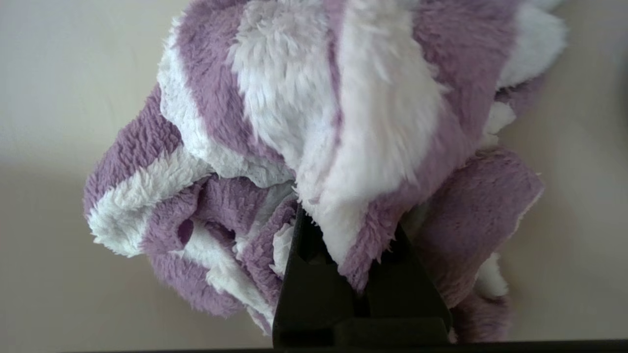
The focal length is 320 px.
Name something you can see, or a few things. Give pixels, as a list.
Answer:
- towel [318, 112]

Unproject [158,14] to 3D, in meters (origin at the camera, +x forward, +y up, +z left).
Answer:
(0.141, 0.073, 0.071)

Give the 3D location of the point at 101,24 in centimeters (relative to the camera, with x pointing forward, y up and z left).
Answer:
(14.6, 7.2, 10.1)

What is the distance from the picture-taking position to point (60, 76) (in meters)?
0.154

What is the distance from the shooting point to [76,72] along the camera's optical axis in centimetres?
15.3

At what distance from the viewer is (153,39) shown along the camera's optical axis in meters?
0.143

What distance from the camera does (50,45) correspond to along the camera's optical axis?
5.93 inches

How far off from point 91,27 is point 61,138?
2.27 inches

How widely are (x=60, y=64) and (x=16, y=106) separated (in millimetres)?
32

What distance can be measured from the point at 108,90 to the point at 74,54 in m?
0.023

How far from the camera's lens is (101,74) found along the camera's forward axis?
15.2 centimetres

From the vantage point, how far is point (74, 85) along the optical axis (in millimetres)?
154

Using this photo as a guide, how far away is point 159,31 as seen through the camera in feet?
0.465

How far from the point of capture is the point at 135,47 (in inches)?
5.73
